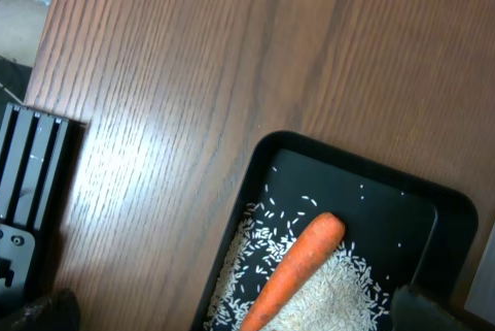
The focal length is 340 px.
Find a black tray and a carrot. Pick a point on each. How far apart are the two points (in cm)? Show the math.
Black tray: at (411, 220), depth ≈ 29.8 cm
Carrot: at (314, 246), depth ≈ 27.7 cm
Gap across the image ≈ 9.4 cm
Depth gap = 29.8 - 27.7 = 2.1 cm
Total distance = √(gap across the image² + depth gap²) = √(9.4² + 2.1²) = 9.6 cm
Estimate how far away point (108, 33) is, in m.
0.301
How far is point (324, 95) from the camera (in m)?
0.297
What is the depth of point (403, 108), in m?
0.295
